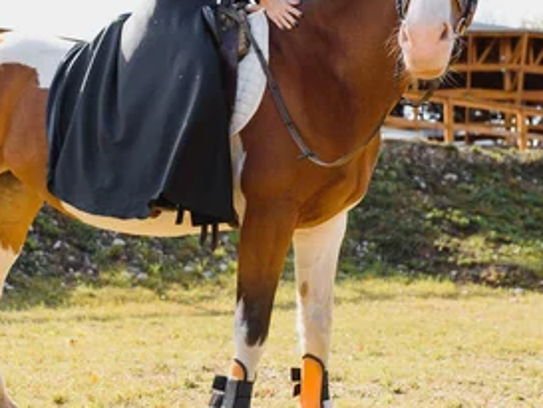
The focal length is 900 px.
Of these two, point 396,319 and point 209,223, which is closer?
point 209,223

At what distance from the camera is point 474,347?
859cm

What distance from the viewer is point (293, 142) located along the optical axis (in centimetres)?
404

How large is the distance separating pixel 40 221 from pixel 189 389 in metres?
6.93

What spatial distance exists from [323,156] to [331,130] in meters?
0.13

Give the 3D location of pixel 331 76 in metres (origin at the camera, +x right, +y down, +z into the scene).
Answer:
(0.27, -0.59, 4.16)

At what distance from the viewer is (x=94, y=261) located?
39.5 ft

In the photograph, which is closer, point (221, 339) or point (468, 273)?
point (221, 339)

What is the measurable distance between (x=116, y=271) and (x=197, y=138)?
8.31 m

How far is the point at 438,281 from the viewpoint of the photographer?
1457 cm

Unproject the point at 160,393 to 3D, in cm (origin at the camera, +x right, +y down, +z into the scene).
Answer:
(-73, 122, 589)

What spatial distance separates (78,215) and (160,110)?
78 cm

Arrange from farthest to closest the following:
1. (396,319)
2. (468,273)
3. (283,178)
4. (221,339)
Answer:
(468,273)
(396,319)
(221,339)
(283,178)

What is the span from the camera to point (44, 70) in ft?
15.4

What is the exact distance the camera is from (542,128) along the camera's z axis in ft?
121

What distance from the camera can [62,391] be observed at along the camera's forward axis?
581 centimetres

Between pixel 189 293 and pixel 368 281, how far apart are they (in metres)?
3.18

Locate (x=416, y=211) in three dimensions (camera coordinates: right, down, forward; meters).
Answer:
(2.59, 0.12, 16.82)

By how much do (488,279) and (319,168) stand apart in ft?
37.8

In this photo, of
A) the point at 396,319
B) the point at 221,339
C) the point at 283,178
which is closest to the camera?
the point at 283,178

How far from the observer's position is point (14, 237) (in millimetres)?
5143

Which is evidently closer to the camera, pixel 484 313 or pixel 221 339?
pixel 221 339

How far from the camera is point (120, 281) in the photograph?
459 inches
